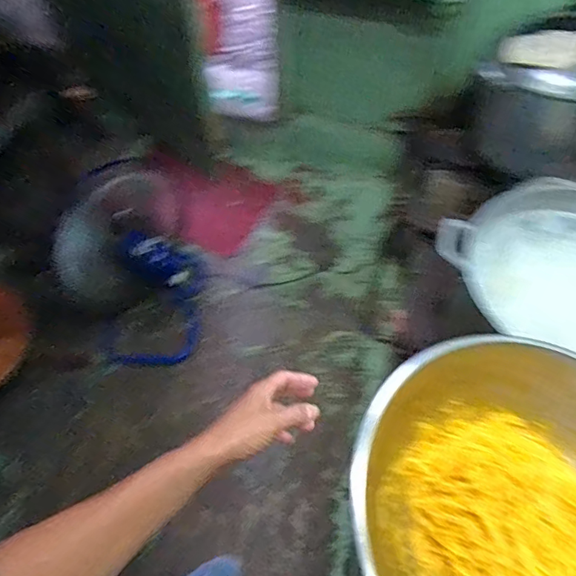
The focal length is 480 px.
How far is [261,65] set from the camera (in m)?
2.106

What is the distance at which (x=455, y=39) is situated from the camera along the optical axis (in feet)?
4.527

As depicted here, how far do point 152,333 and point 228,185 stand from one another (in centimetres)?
70.9

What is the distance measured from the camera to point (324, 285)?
1697 mm

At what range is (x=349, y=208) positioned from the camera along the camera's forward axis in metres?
1.836

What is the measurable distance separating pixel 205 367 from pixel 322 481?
536 millimetres

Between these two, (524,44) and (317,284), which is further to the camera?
(317,284)

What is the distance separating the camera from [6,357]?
125.2cm

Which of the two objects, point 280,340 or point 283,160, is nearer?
point 280,340

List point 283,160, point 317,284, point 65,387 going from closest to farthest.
1. point 65,387
2. point 317,284
3. point 283,160

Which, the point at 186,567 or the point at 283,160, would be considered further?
the point at 283,160

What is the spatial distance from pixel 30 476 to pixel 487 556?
1296mm

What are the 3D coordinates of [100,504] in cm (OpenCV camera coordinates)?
(-15.8, 18.2, 41.4)

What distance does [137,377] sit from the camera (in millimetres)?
1571

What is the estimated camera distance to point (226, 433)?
18.56 inches

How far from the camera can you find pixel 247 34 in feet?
7.867

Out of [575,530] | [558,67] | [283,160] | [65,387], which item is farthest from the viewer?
[283,160]

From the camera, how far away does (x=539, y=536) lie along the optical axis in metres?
0.619

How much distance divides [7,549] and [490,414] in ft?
2.190

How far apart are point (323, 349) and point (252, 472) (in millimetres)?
437

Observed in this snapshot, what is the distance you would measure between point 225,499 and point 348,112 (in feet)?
4.610

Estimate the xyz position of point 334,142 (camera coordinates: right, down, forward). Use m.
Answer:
(0.187, -0.584, 1.888)

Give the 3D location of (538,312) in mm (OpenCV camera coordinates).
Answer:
(430, 42, 806)
